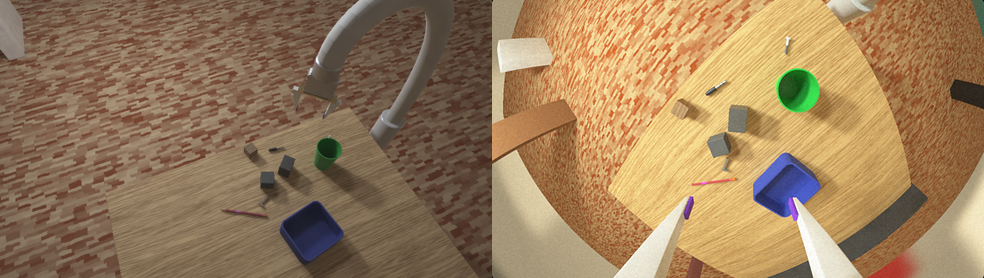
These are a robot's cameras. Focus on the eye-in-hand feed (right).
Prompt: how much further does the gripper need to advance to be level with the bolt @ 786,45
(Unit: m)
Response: 0.306 m forward.

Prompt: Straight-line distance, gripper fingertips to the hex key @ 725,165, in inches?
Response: It's 13.6 in.

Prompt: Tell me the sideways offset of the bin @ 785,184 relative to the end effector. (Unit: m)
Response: 0.125 m to the right, roughly.

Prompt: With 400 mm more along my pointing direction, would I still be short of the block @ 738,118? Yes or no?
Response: no

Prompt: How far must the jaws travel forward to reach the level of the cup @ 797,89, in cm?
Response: Around 30.7 cm forward.

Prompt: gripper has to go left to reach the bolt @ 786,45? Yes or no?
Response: no

